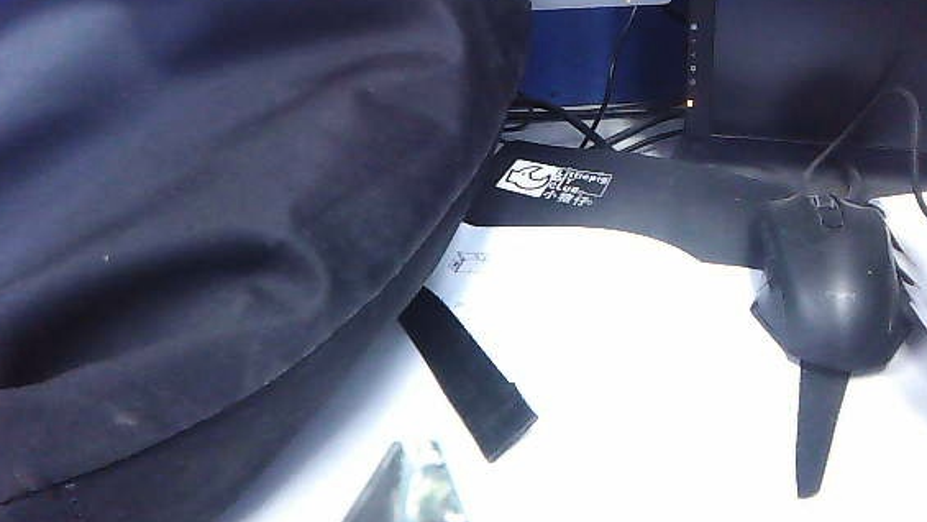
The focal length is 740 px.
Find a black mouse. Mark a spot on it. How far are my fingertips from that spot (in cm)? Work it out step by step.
Where the fingertips would meet: pixel (412, 447), depth ~ 9.6 cm
Black mouse: pixel (826, 283), depth ~ 35.5 cm
Ahead = object depth - fingertip depth = 35.5 - 9.6 = 25.9 cm
Right of the fingertips ~ 17.2 cm
Down from the fingertips ~ 2.3 cm
Total distance = sqrt(ahead**2 + right**2 + down**2) = sqrt(25.9**2 + 17.2**2 + 2.3**2) = 31.2 cm
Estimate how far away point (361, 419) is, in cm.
32.4
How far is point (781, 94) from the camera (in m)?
0.452
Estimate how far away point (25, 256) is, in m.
0.240
